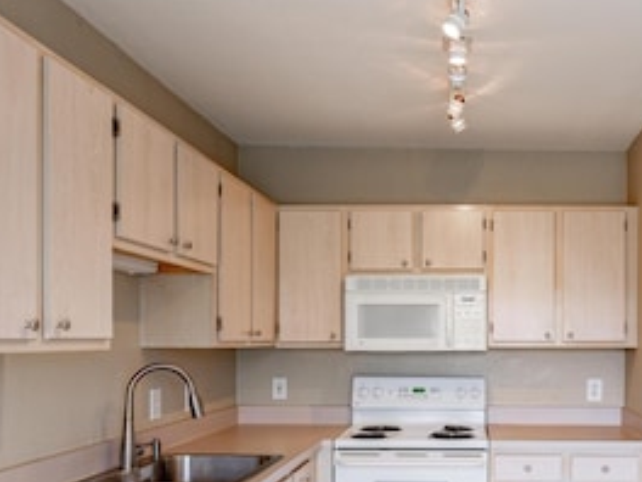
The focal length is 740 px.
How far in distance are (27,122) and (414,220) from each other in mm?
2457

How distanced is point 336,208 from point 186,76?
3.66 feet

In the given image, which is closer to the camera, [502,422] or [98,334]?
[98,334]

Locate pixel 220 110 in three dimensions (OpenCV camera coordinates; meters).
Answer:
(-0.46, -0.62, 4.00)

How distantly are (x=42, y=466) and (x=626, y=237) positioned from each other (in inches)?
116

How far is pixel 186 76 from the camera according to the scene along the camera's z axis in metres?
3.50

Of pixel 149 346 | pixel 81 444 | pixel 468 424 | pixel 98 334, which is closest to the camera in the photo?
pixel 98 334

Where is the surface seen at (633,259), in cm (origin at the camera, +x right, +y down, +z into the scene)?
(170, 9, 382)

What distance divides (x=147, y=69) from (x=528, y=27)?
5.32 ft

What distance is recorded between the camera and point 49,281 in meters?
2.02

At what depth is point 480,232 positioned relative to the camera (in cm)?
405

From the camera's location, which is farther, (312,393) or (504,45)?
(312,393)

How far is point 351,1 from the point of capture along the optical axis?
8.53ft

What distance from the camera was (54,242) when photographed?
2.05 m

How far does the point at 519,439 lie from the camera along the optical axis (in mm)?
3593

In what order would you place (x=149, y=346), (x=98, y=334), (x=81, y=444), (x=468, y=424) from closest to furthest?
(x=98, y=334) → (x=81, y=444) → (x=149, y=346) → (x=468, y=424)

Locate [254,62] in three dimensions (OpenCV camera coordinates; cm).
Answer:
(-23, -70, 325)

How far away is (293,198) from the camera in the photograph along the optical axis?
14.9 ft

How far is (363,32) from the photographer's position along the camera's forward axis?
2.84 metres

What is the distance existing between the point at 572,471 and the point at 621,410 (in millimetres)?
719

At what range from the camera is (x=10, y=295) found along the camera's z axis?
1.87 metres

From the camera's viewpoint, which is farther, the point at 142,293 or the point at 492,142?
the point at 492,142

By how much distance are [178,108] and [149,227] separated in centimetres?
128
